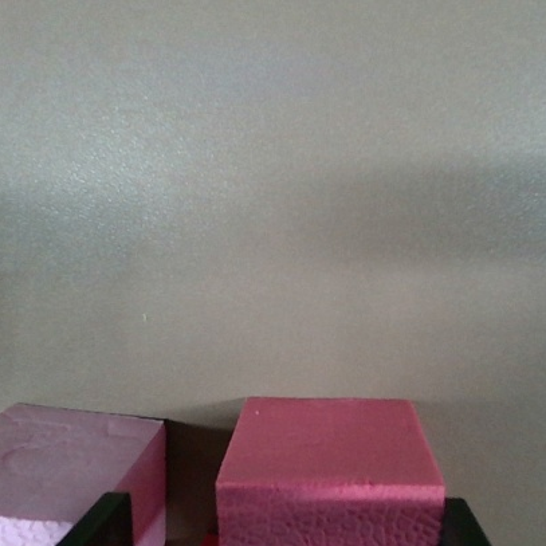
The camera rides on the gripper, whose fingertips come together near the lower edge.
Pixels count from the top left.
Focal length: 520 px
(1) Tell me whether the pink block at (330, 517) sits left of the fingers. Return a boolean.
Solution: false
